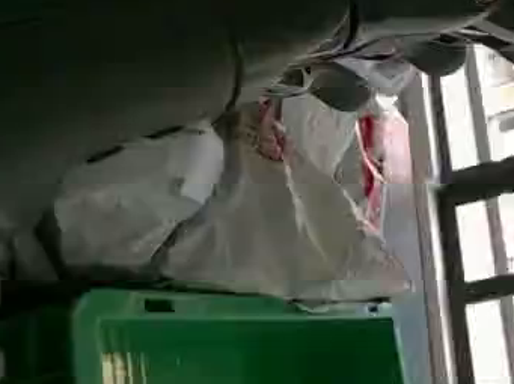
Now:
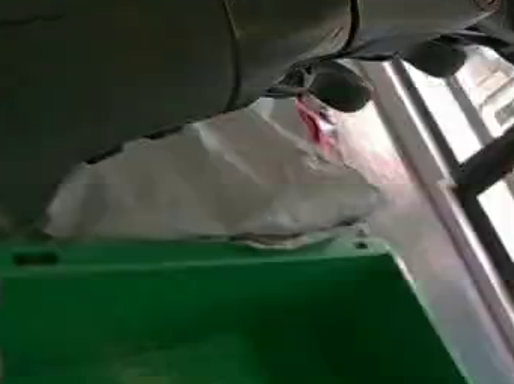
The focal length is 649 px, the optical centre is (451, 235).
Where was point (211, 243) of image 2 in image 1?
[271, 301]
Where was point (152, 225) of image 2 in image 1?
[238, 279]
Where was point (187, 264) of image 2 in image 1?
[251, 320]
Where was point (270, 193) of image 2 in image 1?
[330, 273]
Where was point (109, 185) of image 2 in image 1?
[217, 237]
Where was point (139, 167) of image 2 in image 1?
[245, 227]
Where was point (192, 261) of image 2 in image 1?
[254, 318]
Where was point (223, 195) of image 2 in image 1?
[296, 266]
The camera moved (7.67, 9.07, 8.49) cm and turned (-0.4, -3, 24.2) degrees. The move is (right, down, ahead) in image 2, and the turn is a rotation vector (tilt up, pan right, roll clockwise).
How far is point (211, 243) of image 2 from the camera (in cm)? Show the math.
In image 1: (271, 301)
Lens distortion: small
Corrected for the turn = (271, 301) rotated by (0.4, 3, -24.2) degrees = (347, 356)
Disparity in x = 347 − 211 = 136 px
Pixels from centre = 347 − 451 = -104 px
Depth = (focal length × move right − pixels from centre × move ahead) / disparity = (649 × 7.67 − (-104) × 8.49) / 136 = (4977.83 − (-882.96)) / 136 = 5860.79 / 136 = 43.1 cm
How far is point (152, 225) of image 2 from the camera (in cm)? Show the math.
In image 1: (238, 279)
Lens distortion: small
Corrected for the turn = (238, 279) rotated by (0.4, 3, -24.2) degrees = (309, 349)
Disparity in x = 309 − 152 = 157 px
Pixels from centre = 309 − 451 = -142 px
Depth = (focal length × move right − pixels from centre × move ahead) / disparity = (649 × 7.67 − (-142) × 8.49) / 157 = (4977.83 − (-1205.58)) / 157 = 6183.41 / 157 = 39.4 cm
